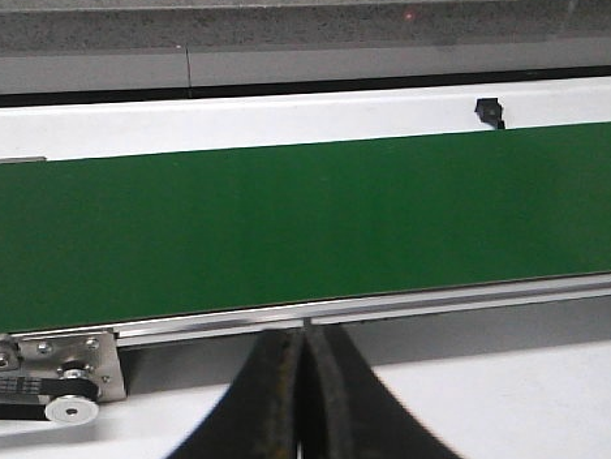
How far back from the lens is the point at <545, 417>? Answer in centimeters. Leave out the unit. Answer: 39.7
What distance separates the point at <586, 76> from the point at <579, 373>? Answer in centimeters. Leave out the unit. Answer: 39.6
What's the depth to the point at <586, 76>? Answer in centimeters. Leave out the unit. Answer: 69.5
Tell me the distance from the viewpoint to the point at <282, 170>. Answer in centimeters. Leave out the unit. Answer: 44.9
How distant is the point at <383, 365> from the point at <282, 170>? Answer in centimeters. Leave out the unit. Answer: 15.0
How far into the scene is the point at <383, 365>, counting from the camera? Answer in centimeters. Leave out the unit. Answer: 42.2
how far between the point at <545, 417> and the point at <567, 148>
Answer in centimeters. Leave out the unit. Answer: 20.0
